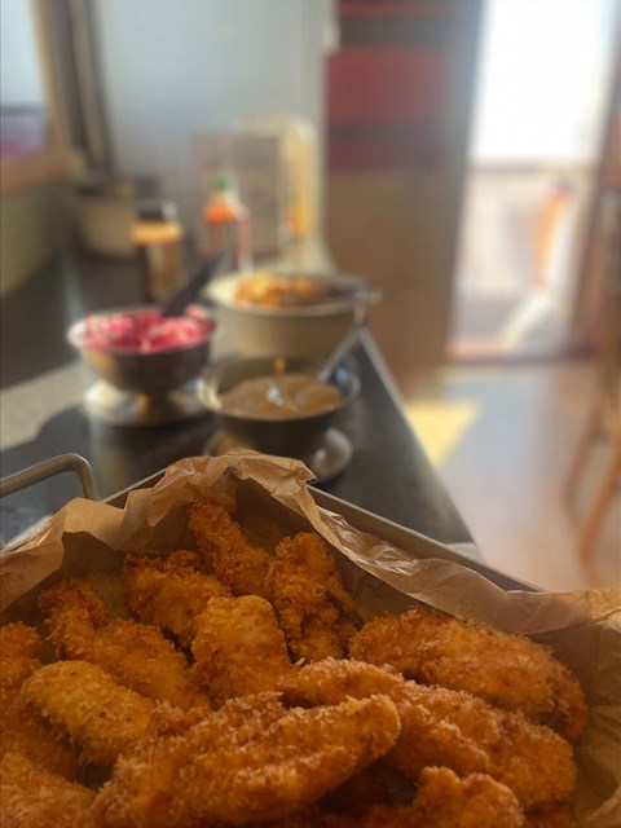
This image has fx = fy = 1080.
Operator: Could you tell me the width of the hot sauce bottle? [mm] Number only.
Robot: 66
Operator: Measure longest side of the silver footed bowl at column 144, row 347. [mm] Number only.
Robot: 145
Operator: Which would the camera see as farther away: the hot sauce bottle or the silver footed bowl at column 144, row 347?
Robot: hot sauce bottle
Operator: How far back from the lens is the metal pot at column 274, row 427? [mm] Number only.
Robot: 961
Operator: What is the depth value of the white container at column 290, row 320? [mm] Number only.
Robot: 1188
